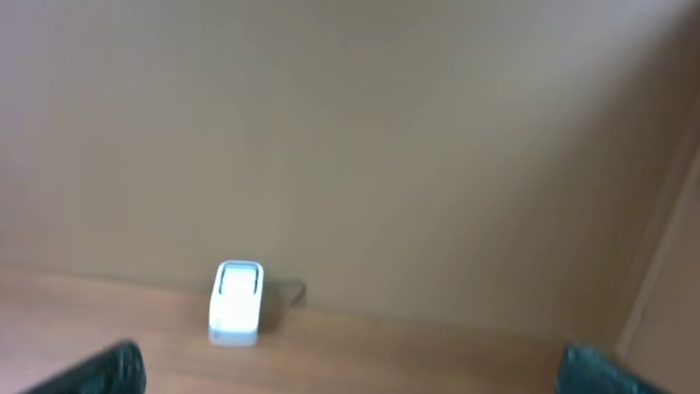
1. For this image, is the camera closer to point [32, 9] or not, when compared with point [52, 287]? Write 1 for yes and 0 for no.
1
2. How far apart are point [32, 9] and point [23, 115] in real space, point to point? No need to be exact. Say it as you would aloud.
Twenty centimetres.
3. Measure how far point [301, 90] and point [241, 324] are from each other. No need to be exact. Say it as you would aloud.
Forty-four centimetres.
4. What's the z-distance of point [241, 324] from the camera? No need to be exact. Say it as you would aloud.
Seventy-eight centimetres.
5. Compute the depth of point [521, 352] in camera coordinates. No need to be exact. Say it as you would aloud.
Eighty-four centimetres.
6. Does point [301, 90] lie beyond 100 centimetres of the camera? Write 1 for yes and 0 for no.
0
7. What is the depth value of point [23, 115]? No need to be exact. Say it as you would aloud.
Eighty-one centimetres.
8. How far does point [52, 287] sit from point [521, 352]? No need to be exact. Say it as you would aloud.
Ninety-six centimetres.
